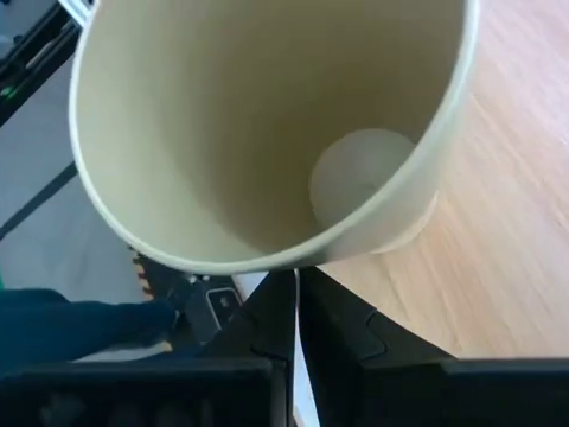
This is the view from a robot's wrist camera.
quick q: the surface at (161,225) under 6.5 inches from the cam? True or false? true
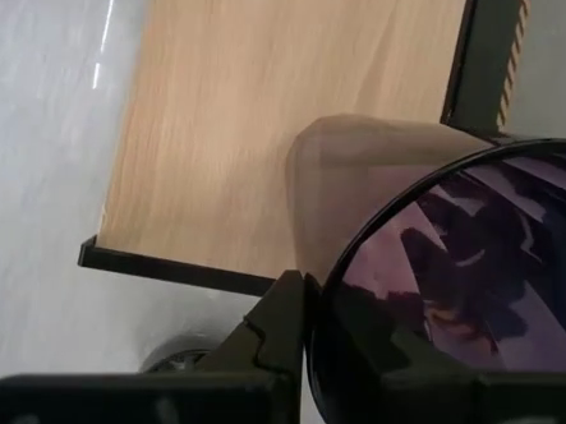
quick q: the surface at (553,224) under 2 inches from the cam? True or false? false
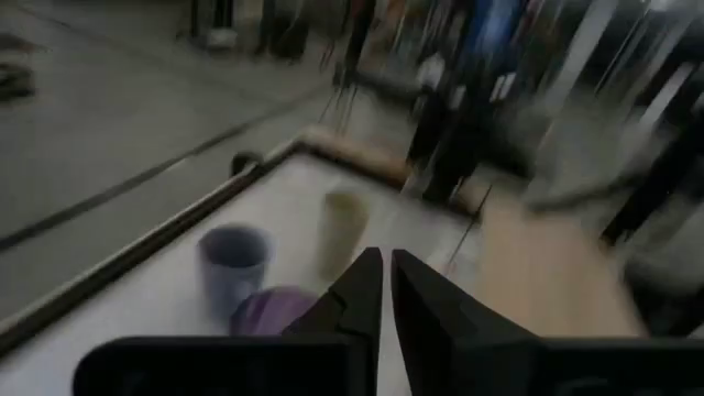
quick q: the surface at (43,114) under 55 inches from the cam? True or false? false
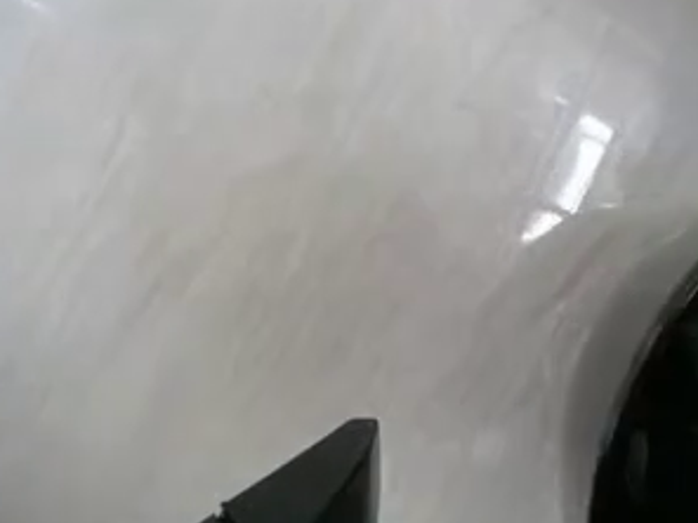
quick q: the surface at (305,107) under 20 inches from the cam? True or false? true
